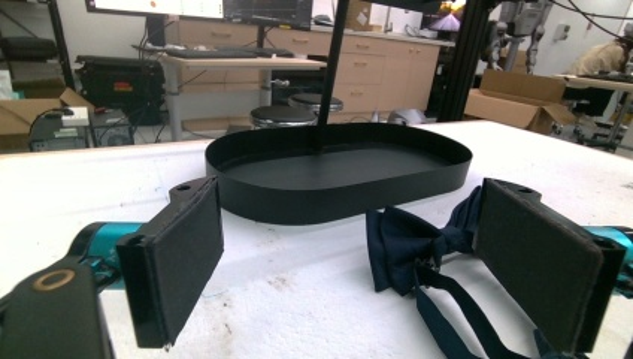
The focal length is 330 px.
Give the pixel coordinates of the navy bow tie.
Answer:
[417, 240]

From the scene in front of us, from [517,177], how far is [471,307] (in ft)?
0.95

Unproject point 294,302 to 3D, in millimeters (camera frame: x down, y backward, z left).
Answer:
(67, -177, 12)

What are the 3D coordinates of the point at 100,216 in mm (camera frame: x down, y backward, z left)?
(27, -236, 159)

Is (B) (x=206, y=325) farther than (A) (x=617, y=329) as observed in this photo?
No

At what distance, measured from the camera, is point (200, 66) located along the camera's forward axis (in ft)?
4.23

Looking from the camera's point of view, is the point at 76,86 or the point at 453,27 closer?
the point at 76,86

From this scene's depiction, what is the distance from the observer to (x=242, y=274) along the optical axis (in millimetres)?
194

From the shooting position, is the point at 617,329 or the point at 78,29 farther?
the point at 78,29

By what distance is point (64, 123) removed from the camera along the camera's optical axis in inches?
51.07

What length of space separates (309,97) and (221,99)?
1.659 feet

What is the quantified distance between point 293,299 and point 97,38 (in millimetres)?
3120

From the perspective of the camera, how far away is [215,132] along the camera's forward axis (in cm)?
255.0

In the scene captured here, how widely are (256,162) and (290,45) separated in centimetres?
242.7

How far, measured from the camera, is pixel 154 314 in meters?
0.07

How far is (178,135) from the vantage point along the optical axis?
1756 mm

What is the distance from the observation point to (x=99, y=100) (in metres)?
2.33

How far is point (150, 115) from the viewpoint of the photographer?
8.270ft
